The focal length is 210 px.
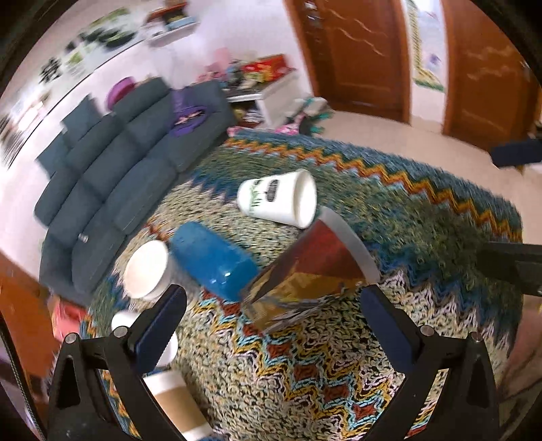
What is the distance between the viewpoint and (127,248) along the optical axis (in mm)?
368

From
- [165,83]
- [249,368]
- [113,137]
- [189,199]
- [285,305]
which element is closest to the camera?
[285,305]

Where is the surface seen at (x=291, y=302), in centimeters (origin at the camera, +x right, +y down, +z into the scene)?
(1.6, 6.1, 16.1)

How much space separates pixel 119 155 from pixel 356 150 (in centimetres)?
180.8

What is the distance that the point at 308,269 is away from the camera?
16.0 cm

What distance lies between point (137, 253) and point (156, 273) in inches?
1.95

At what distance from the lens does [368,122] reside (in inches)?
55.57

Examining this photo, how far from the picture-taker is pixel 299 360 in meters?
0.175

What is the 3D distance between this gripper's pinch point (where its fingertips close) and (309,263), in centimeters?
4.3

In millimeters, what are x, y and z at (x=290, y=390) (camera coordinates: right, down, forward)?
(18, 163, 160)

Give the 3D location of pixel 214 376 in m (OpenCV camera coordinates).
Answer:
(-0.065, 0.170, 0.187)

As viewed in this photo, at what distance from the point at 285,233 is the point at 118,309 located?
32.8 centimetres

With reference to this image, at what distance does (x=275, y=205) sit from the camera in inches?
9.27

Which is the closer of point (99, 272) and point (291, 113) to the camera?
point (99, 272)

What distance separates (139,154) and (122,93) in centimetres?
62.4

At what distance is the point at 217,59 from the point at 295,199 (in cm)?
234.1

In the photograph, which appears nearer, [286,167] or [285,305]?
[285,305]

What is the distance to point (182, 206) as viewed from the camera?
38.0 cm

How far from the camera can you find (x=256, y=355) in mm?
191

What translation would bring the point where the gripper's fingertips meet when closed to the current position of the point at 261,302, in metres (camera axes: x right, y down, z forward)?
(-0.008, 0.029, 0.037)

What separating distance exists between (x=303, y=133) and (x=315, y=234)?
1327 mm

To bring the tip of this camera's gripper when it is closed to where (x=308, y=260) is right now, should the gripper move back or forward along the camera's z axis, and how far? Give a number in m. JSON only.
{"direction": "forward", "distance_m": 0.031}

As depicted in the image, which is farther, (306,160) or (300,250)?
(306,160)

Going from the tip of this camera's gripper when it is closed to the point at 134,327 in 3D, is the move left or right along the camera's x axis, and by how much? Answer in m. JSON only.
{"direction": "left", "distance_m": 0.057}

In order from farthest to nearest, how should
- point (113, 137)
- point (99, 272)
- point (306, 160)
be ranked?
1. point (113, 137)
2. point (99, 272)
3. point (306, 160)

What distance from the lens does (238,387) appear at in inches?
6.77

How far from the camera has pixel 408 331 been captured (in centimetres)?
6.3
